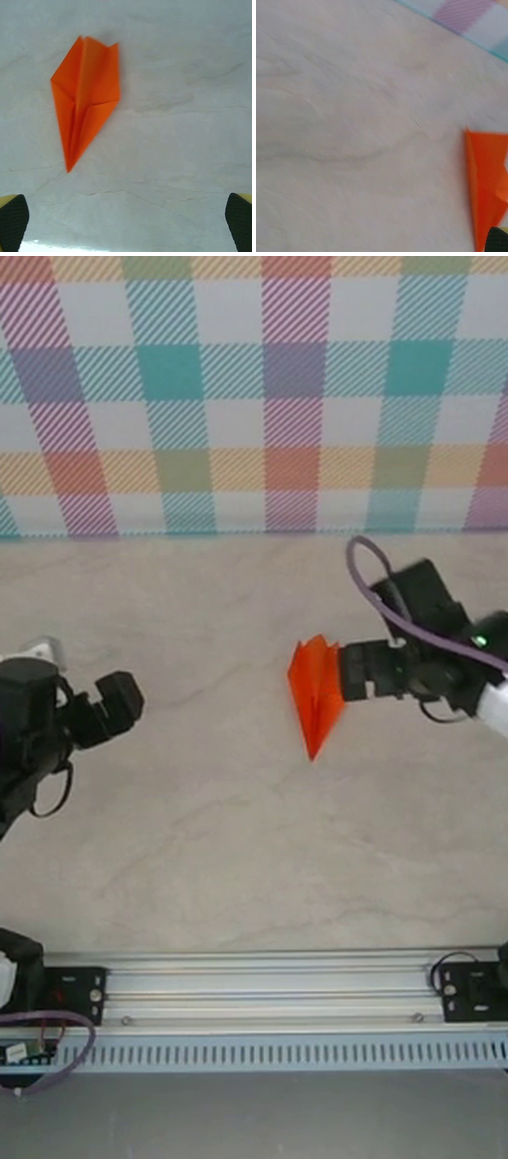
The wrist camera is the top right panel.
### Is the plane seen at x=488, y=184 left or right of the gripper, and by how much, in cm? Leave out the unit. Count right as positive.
19.2

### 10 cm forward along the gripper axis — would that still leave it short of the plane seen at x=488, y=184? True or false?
true

